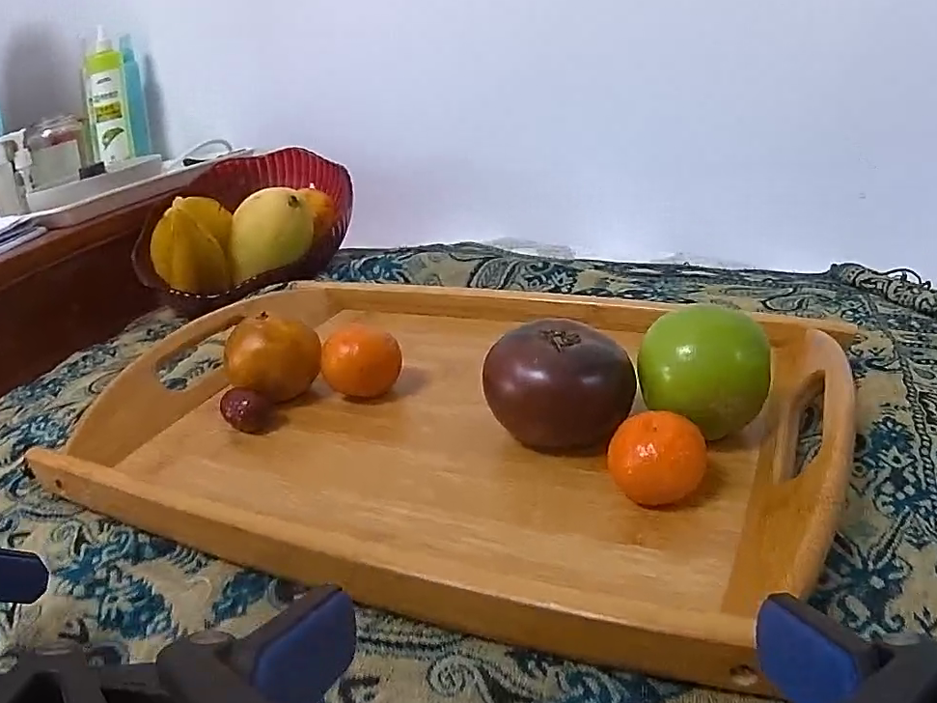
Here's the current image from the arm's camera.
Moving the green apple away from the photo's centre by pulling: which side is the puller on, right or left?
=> Right.
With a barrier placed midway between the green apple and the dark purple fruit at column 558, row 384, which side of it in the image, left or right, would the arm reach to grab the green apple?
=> Right.
